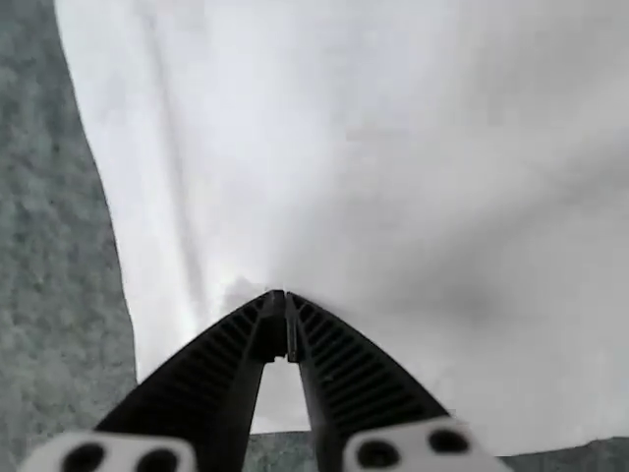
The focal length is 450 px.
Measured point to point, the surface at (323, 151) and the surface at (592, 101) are 73 mm apart.
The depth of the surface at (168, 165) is 125 mm.
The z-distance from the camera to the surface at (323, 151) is 124 mm.
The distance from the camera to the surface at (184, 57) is 117 mm.
